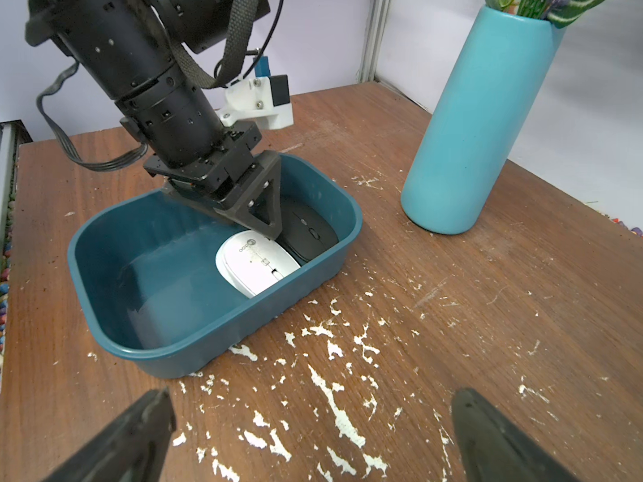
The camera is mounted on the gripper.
Should someone behind the camera, looking the same way, grab the dark teal plastic storage box @ x=166, y=315 with their left or right hand if they want to reach across their body?

Right

With the least rotation, the arm should get the dark teal plastic storage box @ x=166, y=315 off the edge of the image. Should the camera yaw left or right?

Right

